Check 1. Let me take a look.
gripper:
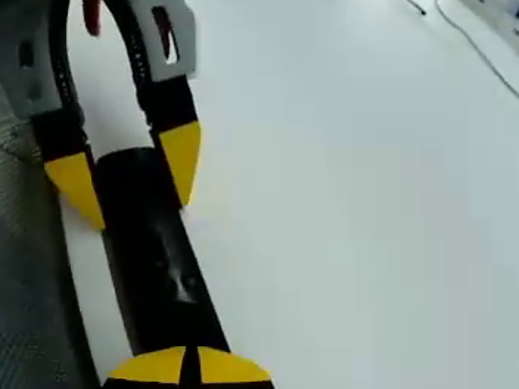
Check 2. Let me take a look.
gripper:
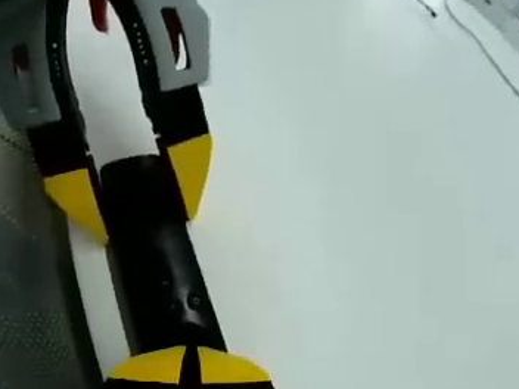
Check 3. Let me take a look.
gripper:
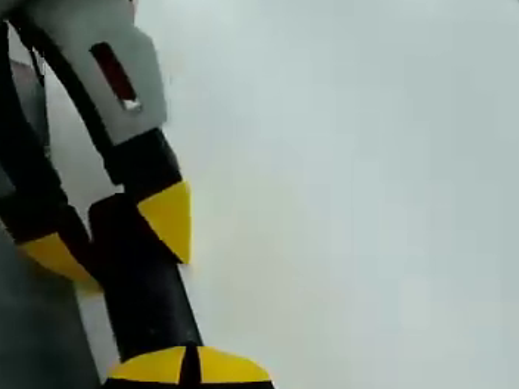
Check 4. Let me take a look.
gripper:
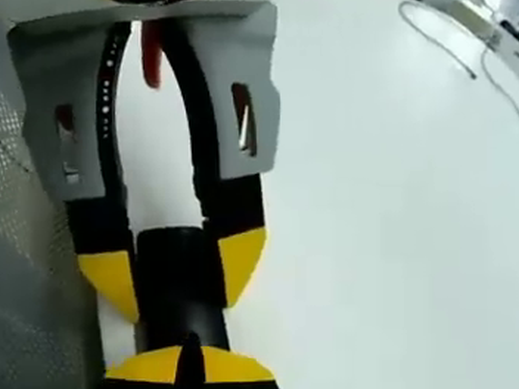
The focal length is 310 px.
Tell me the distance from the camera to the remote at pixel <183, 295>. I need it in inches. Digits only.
5.6

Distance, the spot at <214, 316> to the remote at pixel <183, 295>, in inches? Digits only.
0.7

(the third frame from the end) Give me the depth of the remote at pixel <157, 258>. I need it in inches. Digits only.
5.7

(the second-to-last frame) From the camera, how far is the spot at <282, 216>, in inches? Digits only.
6.5

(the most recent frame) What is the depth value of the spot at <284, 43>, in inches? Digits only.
13.3

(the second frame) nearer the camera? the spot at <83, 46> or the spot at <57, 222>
spot at <57, 222>

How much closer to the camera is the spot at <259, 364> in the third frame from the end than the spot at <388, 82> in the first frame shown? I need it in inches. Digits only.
5.9

